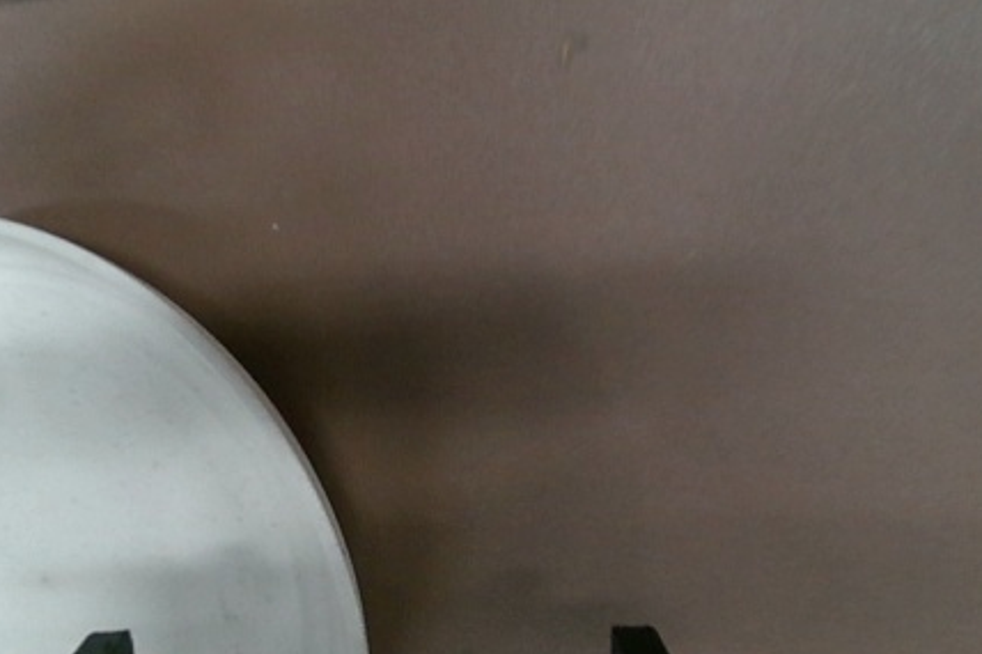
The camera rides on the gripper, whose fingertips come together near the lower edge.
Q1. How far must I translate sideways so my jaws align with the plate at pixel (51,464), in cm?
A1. left: 8.5 centimeters

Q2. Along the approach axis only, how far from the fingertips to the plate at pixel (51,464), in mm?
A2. 63 millimeters

